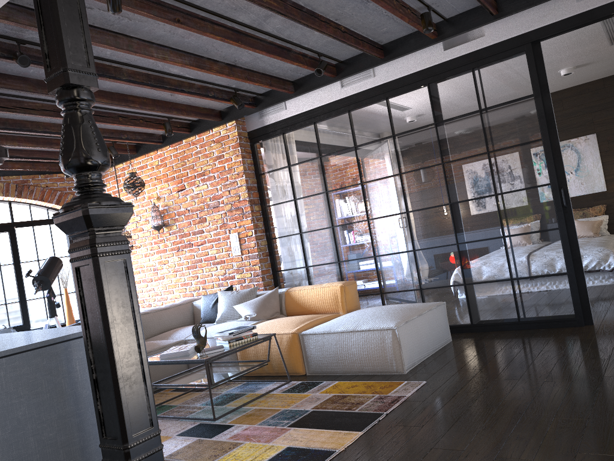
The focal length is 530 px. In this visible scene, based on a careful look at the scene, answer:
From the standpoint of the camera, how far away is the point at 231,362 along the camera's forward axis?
14.0ft

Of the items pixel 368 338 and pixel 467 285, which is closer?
pixel 368 338

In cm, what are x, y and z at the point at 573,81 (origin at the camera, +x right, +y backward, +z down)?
(386, -770, -220)

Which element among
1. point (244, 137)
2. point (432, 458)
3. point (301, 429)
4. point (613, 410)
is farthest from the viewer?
point (244, 137)

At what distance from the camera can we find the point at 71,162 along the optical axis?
1.78 meters

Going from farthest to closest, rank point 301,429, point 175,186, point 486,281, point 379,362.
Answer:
point 175,186 → point 486,281 → point 379,362 → point 301,429

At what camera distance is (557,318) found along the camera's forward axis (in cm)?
444

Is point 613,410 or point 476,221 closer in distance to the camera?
point 613,410

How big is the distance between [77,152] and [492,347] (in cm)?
344

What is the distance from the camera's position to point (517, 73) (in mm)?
4469

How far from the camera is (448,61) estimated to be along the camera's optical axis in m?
4.77

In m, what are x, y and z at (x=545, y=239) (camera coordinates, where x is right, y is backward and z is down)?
(1.99, -4.44, 0.04)

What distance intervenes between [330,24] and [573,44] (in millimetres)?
3327

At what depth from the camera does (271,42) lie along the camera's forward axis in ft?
14.2

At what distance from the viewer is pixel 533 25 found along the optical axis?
434 centimetres

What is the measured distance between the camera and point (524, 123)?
447cm

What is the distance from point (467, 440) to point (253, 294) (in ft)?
10.9

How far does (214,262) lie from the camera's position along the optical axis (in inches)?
249

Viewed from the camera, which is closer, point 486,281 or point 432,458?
point 432,458

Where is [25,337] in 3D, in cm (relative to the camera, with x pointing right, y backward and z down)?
(-119, -224, 43)

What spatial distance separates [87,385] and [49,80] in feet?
3.64

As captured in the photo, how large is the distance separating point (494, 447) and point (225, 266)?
14.2 ft

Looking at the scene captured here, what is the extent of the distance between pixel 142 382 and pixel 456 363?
2661mm
